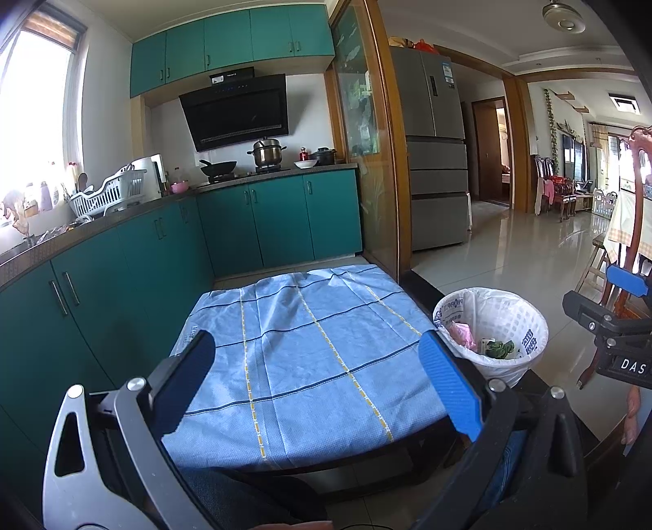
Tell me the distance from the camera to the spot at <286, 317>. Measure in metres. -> 0.54
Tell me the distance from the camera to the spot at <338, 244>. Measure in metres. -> 2.06
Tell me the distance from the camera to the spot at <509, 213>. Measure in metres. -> 3.05
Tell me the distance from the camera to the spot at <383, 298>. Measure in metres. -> 0.56
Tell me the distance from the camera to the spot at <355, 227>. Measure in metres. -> 2.04
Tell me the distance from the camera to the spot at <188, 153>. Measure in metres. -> 2.01
